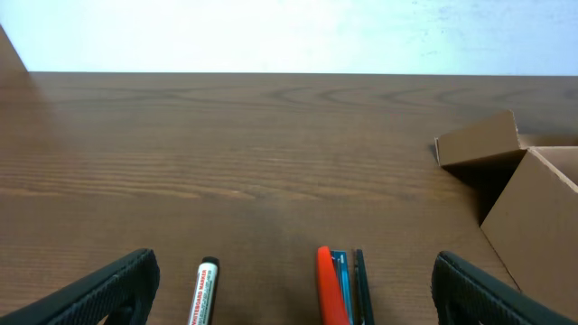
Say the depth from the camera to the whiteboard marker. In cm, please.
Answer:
23.4 cm
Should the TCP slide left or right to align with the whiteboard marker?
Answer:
Left
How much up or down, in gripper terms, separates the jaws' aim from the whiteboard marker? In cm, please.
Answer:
Down by 12.0 cm
